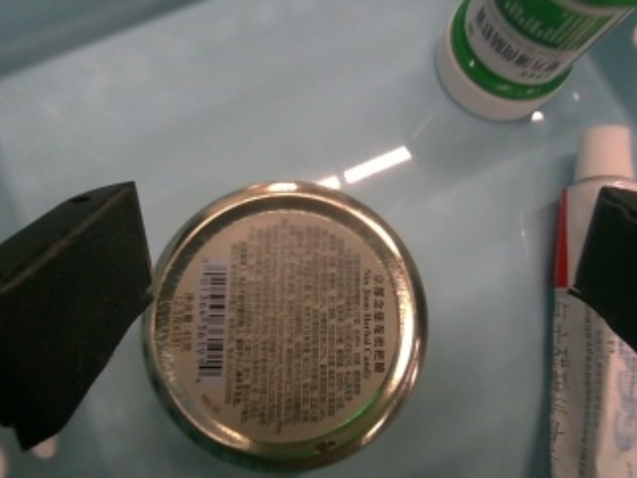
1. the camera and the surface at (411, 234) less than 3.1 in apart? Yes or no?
No.
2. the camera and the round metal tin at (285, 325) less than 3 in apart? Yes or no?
No.
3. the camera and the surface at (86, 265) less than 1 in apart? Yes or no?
No.
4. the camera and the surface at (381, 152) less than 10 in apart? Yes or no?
Yes.
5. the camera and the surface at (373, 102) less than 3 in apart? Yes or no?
No.
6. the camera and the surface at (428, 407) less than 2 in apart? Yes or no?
No.
